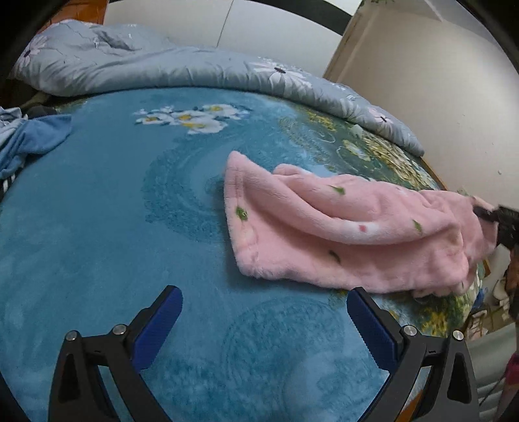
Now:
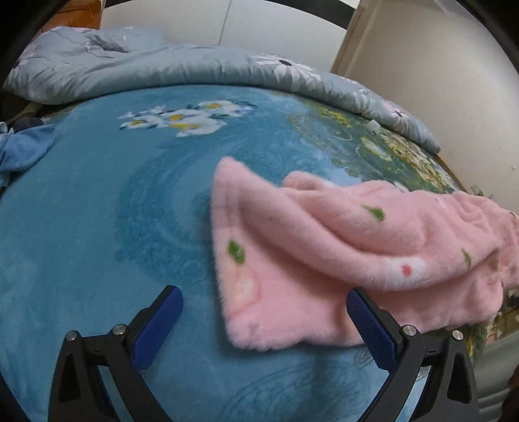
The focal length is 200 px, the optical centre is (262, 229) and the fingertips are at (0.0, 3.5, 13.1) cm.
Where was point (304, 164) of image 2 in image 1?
[290, 160]
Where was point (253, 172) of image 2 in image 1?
[253, 162]
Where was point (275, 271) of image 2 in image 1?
[267, 227]
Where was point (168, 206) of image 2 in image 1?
[186, 185]
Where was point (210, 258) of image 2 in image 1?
[222, 219]
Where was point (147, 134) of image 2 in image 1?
[161, 130]
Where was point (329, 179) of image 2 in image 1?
[309, 171]
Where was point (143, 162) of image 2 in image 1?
[162, 152]
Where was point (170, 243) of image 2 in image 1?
[190, 210]
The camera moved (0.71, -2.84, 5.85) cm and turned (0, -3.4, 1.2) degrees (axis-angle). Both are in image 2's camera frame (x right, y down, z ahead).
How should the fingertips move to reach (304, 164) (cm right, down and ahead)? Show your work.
Same point in image 1: (290, 160)
Lens distortion: small
Corrected for the turn = (290, 160) rotated by (0, 3.4, -1.2) degrees = (301, 159)
Disparity in y = 159 - 164 = -5 px, too small to triangulate
Estimated depth ≈ 24.2 cm
Right of the camera ≈ 5.4 cm
Down from the camera ≈ -8.3 cm
Offset = (right, down, depth) - fingertips = (5.4, -8.3, 24.2) - (0.0, 3.5, 13.1) = (5.4, -11.8, 11.1) cm
Between the fingers? no
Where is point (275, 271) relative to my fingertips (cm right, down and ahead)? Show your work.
Same point in image 1: (267, 227)
Lens distortion: small
Corrected for the turn = (267, 227) rotated by (0, 3.4, -1.2) degrees = (279, 227)
Disparity in y = 227 - 271 = -44 px
Pixels from centre = 227 - 229 = -2 px
Depth = (focal length · move down - pixels from centre · move ahead) / disparity = (200 · (-2.84) - (-2) · 5.85) / (-44) = (-568 - (-11.7)) / (-44) = -556.3 / (-44) = 12.6 cm
Right of the camera = (x - centre x) · depth / focal length = (275 - 262) · 12.6 / 200 = 0.8 cm
Down from the camera = (y - centre y) · depth / focal length = (271 - 229) · 12.6 / 200 = 2.6 cm
Offset = (right, down, depth) - fingertips = (0.8, 2.6, 12.6) - (0.0, 3.5, 13.1) = (0.8, -0.9, -0.5) cm
Between the fingers? yes
